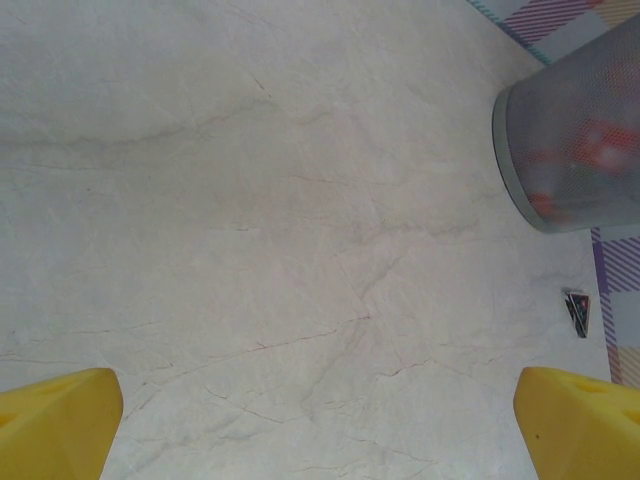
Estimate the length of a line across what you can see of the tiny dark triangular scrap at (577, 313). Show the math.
Physical span ≈ 5.2 cm
Endpoints: (577, 292), (577, 331)
Apparent span = 331 − 292 = 39 px
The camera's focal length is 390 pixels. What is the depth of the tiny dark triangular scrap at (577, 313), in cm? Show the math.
Distance = focal length × physical span / apparent span = 390 × 5.2 / 39 = 52.0 cm
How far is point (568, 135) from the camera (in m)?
0.42
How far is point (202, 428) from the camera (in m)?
0.23
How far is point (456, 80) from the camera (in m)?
0.46
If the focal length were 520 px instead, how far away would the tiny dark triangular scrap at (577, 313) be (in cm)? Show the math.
Distance = focal length × physical span / apparent span = 520 × 5.2 / 39 = 69.3 cm
